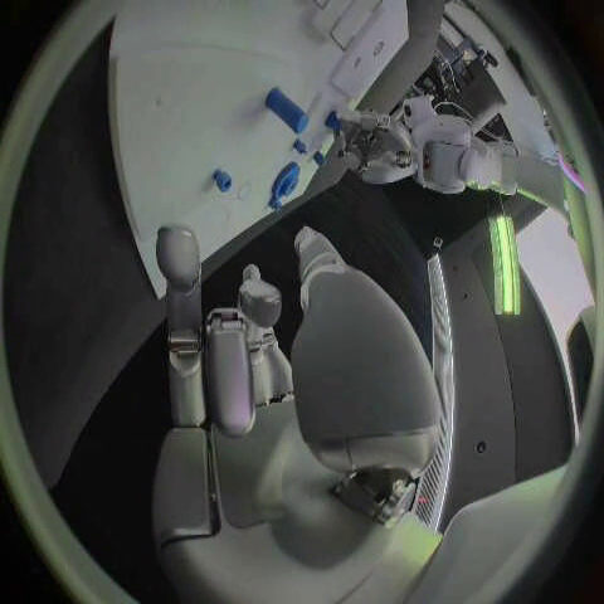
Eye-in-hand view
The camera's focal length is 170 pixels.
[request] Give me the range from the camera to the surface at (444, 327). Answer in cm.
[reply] 148.5 centimeters.
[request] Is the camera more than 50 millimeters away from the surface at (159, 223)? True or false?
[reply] True.
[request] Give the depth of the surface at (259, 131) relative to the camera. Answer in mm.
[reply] 128 millimeters.
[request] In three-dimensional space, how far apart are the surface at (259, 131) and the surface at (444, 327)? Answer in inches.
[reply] 86.9 inches.
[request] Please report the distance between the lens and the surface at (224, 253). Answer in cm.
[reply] 29.6 centimeters.
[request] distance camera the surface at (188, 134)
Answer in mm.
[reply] 74 millimeters.
